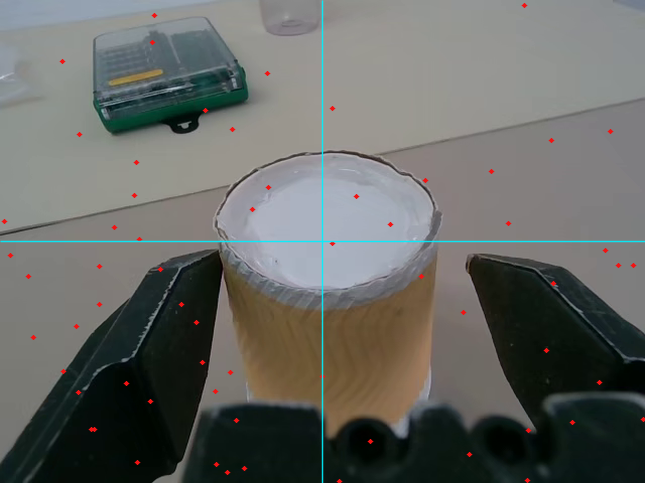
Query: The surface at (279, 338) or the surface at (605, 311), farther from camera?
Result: The surface at (279, 338).
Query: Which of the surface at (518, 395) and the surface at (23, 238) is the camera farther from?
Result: The surface at (23, 238).
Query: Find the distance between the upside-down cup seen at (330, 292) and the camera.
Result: 79 mm.
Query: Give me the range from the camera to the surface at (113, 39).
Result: 377 mm.
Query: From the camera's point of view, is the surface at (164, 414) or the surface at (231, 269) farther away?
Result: The surface at (231, 269).
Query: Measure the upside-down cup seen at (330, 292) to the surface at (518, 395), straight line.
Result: 44 mm.
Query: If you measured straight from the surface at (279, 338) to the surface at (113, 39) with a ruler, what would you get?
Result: 404 mm.
